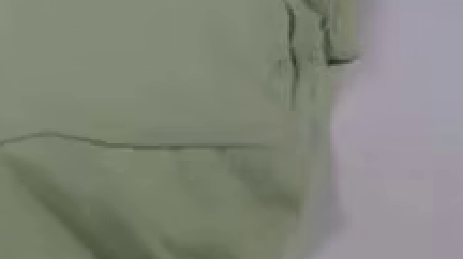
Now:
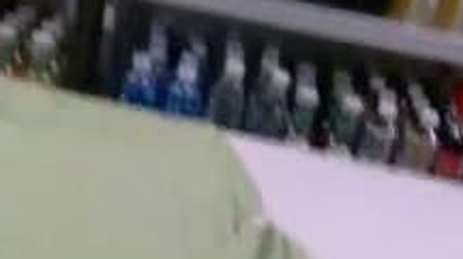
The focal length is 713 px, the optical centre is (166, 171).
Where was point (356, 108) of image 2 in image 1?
out of view
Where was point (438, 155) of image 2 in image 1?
out of view
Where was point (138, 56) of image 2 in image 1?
out of view
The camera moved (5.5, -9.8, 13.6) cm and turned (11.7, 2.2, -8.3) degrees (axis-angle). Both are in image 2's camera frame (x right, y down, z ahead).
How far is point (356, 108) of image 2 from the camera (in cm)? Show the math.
Same point in image 1: out of view, so can't triangulate
Depth by eye ≈ 124.6 cm
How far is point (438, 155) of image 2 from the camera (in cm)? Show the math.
Same point in image 1: out of view, so can't triangulate
Depth by eye ≈ 125.5 cm
